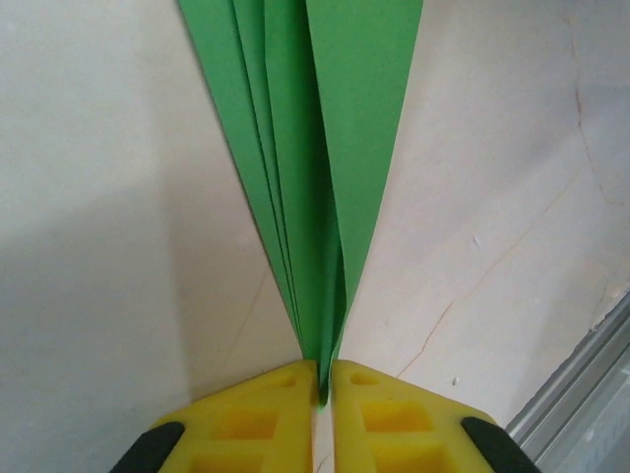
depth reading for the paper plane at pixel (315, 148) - 7.3 cm.
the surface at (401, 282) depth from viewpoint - 10.2 cm.
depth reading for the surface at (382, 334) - 10.4 cm.
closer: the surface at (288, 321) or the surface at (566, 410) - The surface at (288, 321).
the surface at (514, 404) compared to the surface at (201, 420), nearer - The surface at (201, 420).
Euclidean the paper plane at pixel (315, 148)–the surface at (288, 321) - 3.8 cm.
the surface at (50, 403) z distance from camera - 6.3 cm.
